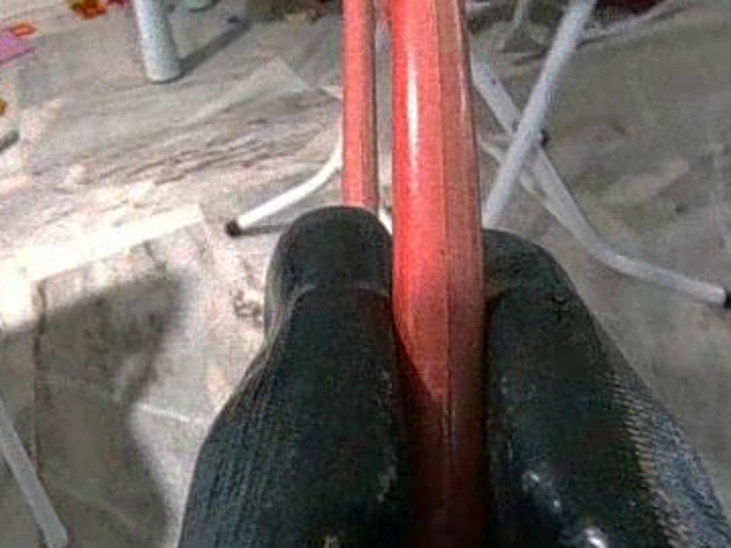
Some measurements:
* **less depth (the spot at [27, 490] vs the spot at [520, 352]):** spot at [520, 352]
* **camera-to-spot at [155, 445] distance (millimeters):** 1054
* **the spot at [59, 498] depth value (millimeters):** 1010
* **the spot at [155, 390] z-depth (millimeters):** 1125
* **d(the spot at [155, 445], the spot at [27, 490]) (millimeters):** 164
